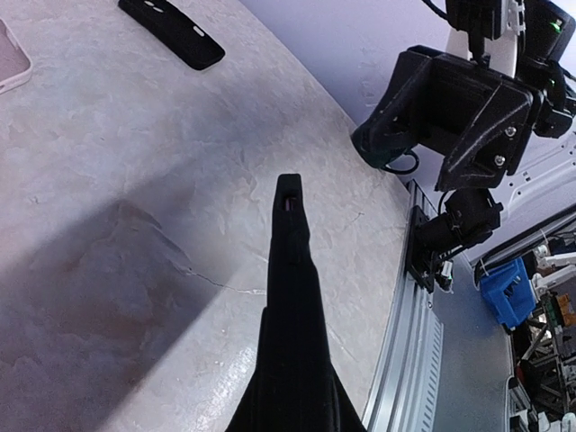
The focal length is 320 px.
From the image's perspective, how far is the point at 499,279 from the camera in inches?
25.46

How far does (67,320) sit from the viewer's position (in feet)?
0.45

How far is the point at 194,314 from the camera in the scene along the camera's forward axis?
19.6 centimetres

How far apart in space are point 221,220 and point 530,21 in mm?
298

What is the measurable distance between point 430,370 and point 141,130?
42.3cm

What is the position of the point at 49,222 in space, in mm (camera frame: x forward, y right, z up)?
(154, -143, -4)

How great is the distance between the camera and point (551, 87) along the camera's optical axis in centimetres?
18.8

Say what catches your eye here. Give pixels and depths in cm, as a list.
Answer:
- case [175,34]: 32.2 cm

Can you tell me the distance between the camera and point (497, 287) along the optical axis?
25.15 inches

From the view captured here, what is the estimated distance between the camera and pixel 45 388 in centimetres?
11.1

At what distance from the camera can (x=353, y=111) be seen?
0.67m

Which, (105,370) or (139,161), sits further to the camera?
(139,161)

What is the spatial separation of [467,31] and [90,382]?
285 mm

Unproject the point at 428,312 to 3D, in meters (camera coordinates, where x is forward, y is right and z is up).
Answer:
(0.421, 0.204, -0.140)

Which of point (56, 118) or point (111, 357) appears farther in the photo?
point (56, 118)

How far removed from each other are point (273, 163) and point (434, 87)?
201mm

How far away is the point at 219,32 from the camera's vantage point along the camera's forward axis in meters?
0.42

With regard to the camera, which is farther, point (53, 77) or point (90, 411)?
point (53, 77)
